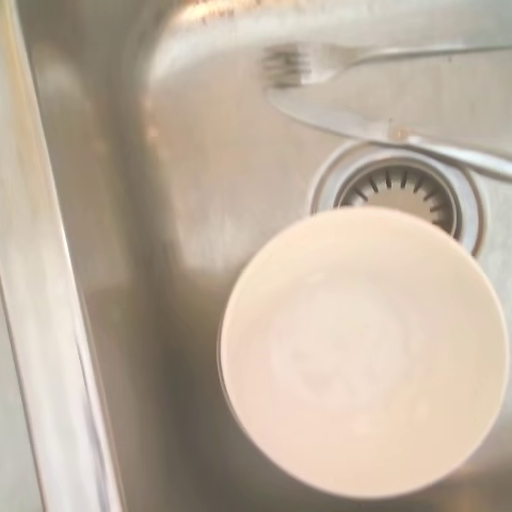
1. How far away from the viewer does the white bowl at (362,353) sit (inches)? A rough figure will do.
14 in
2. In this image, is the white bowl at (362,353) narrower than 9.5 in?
Yes
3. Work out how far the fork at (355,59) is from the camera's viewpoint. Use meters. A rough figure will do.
0.45 m
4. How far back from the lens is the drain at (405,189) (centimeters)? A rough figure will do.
45 cm
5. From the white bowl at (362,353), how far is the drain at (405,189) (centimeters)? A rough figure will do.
14 cm
